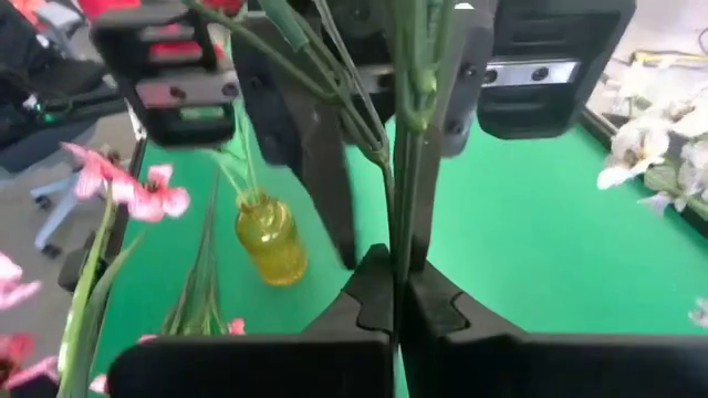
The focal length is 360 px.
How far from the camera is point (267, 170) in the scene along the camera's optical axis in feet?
1.912

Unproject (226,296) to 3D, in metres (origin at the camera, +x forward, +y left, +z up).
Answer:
(0.436, 0.163, -0.117)

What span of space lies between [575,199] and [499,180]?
102 millimetres

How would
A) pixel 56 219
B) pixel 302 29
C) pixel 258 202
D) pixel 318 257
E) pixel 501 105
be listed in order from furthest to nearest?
1. pixel 56 219
2. pixel 318 257
3. pixel 258 202
4. pixel 501 105
5. pixel 302 29

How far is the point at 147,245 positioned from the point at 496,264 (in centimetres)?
47.0

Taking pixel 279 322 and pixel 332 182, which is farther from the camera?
pixel 279 322

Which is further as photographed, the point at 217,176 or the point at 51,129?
the point at 51,129

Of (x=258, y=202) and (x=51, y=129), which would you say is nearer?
(x=258, y=202)

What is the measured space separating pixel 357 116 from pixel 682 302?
17.99 inches

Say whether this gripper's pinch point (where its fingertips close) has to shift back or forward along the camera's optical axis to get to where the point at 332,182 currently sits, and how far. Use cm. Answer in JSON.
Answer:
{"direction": "forward", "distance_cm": 2.2}

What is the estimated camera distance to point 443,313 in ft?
0.215

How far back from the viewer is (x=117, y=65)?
13.2cm

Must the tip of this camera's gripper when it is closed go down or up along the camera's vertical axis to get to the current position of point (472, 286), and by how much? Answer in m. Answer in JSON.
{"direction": "down", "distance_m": 0.081}

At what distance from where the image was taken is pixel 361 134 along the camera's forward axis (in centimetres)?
10.9

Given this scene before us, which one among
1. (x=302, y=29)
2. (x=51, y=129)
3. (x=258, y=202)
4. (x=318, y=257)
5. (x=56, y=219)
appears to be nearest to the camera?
(x=302, y=29)

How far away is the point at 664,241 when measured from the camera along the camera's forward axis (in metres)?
0.428

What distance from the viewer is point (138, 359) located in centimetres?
3.4

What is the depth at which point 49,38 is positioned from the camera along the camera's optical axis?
1497 mm

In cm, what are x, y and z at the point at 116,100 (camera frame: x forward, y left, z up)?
(75.4, 51.8, 21.6)

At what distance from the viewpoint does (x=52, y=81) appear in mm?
1419

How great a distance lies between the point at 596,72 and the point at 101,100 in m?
0.912

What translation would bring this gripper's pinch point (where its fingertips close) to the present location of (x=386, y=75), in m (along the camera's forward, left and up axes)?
(0.033, 0.000, 0.068)

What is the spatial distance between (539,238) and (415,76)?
1.413ft

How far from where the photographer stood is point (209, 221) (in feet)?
1.697

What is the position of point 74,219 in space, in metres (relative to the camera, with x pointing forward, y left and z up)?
(1.746, 1.410, -0.091)

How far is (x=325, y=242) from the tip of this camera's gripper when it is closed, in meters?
0.375

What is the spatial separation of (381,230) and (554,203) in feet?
0.788
